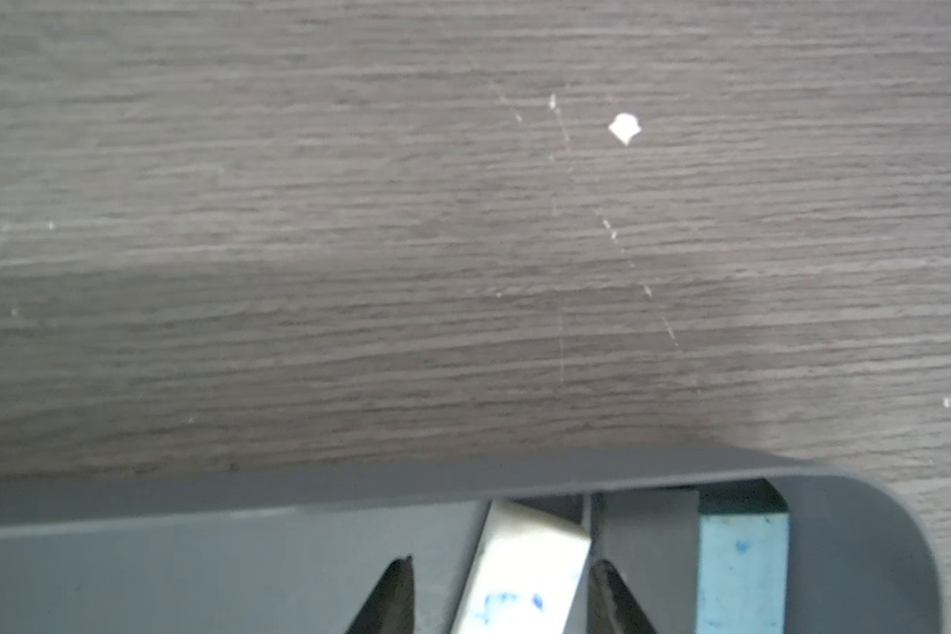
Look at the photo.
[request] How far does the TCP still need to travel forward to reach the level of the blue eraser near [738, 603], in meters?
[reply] 0.012 meters
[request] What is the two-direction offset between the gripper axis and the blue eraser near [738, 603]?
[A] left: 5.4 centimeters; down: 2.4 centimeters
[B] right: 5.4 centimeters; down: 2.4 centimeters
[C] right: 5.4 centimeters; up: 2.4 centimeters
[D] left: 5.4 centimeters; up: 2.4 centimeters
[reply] [B] right: 5.4 centimeters; down: 2.4 centimeters
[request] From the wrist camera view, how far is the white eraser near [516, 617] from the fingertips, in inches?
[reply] 0.7 inches
